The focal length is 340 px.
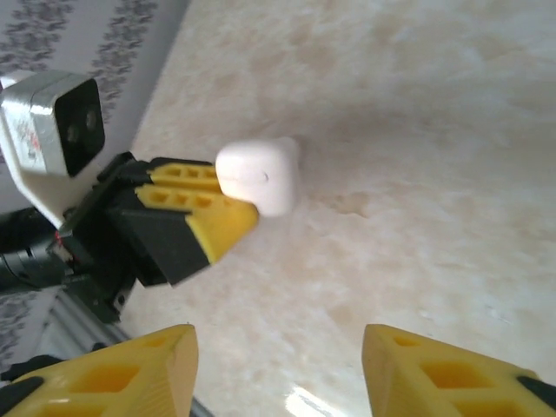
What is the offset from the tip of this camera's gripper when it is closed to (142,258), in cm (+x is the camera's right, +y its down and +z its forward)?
(-8.0, -0.8, 10.5)

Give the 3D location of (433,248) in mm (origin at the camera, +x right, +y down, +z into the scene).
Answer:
(139, 32, 304)

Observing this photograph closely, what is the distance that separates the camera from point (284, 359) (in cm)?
35.9

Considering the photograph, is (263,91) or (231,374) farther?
(263,91)

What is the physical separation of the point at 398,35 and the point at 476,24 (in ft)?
0.265

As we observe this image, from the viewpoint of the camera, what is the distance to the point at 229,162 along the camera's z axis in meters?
0.181

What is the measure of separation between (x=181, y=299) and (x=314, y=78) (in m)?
0.351

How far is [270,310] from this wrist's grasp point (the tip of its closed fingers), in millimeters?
303

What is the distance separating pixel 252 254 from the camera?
0.425 meters

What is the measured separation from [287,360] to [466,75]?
1.109 feet

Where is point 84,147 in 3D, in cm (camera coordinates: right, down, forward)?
(-9.9, -3.3, 17.4)

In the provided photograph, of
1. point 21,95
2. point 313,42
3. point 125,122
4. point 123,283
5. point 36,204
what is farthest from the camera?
point 125,122

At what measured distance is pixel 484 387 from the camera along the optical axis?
60 mm

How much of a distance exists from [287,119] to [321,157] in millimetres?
88

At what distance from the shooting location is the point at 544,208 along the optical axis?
265mm

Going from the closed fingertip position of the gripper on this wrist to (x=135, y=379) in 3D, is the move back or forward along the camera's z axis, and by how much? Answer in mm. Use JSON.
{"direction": "back", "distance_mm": 30}

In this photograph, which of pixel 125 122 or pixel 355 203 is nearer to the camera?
pixel 355 203

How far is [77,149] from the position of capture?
0.552 feet

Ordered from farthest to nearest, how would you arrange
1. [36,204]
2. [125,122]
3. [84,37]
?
[125,122] → [84,37] → [36,204]

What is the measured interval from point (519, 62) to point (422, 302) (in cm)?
23.4

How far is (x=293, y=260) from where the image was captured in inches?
15.29

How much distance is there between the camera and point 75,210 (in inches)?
7.44

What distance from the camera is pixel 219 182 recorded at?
0.629 feet

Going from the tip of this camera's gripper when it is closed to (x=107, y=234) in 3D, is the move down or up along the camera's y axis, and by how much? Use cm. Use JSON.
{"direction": "up", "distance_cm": 2.3}

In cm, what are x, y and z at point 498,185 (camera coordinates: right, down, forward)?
(18.7, -2.3, 28.8)

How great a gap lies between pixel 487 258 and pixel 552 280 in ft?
0.142

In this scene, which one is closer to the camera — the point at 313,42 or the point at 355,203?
the point at 355,203
